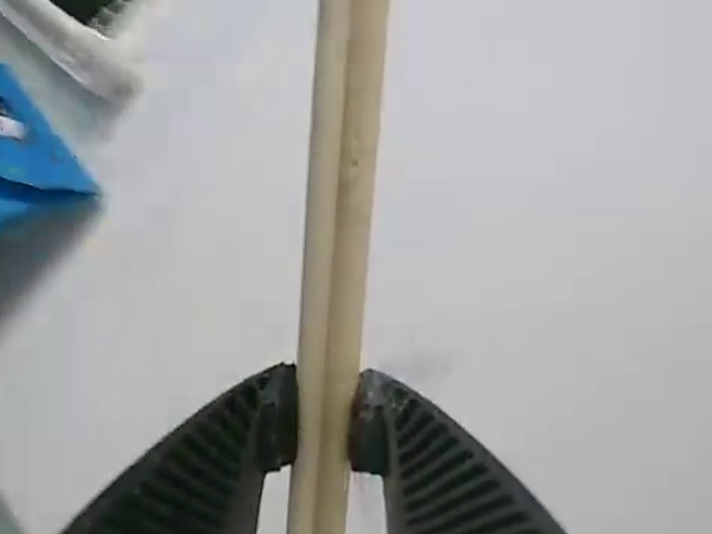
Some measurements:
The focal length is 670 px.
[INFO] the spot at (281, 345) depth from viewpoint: 16 inches.
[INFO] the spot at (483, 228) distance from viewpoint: 15 inches.
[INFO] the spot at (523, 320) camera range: 14 inches.
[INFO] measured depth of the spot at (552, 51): 15 inches.
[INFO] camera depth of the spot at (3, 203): 17 inches.
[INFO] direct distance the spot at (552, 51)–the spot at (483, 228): 4 inches.
